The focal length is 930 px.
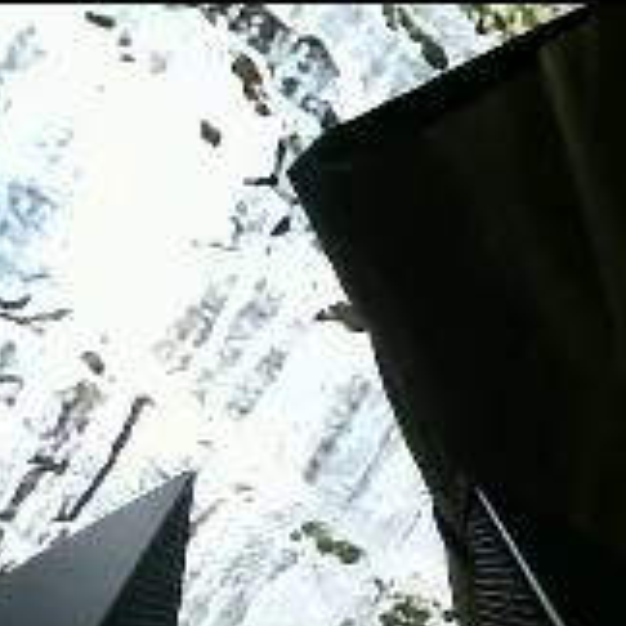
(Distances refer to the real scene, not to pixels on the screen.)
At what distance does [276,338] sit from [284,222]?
0.026 m

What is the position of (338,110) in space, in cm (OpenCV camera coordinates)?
(0.6, -4.6, 21.0)

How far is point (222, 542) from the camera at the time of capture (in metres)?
0.215

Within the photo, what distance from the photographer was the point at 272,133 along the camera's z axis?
0.204m

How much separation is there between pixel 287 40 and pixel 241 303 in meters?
0.058

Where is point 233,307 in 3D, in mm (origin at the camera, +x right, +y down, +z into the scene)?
(-18, -1, 207)

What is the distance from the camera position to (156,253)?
199 millimetres

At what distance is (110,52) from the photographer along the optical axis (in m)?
0.188

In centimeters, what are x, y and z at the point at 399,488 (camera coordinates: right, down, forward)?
(2.2, 4.4, 23.2)

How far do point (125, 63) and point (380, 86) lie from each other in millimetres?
58

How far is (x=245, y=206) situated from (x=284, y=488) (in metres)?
0.067

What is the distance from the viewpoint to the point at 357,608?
0.764 feet

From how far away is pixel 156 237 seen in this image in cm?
19.8

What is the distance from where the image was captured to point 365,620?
0.234 m

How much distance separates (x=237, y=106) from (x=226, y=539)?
0.323 feet

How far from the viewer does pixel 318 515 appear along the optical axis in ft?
0.735

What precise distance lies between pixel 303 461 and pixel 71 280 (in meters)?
0.069

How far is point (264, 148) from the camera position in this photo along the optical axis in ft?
0.669
